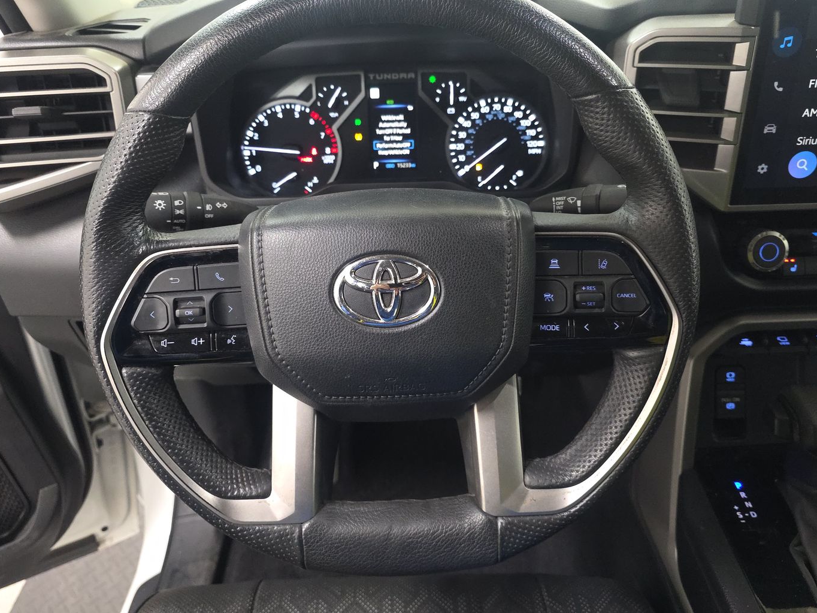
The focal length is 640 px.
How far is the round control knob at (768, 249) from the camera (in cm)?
53.5
